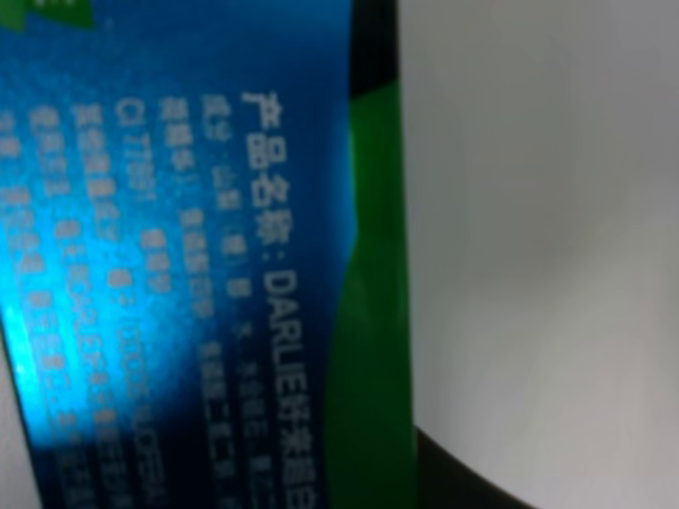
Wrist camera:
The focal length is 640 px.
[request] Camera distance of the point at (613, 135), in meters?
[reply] 0.152 m or so.
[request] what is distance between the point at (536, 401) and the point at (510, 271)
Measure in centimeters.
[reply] ~3.6 cm
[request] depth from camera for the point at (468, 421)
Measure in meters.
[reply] I'd say 0.168 m.
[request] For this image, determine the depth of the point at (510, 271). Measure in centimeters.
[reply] Its depth is about 15.9 cm.
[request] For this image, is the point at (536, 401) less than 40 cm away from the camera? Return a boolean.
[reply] True
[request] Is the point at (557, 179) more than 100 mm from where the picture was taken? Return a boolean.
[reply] True
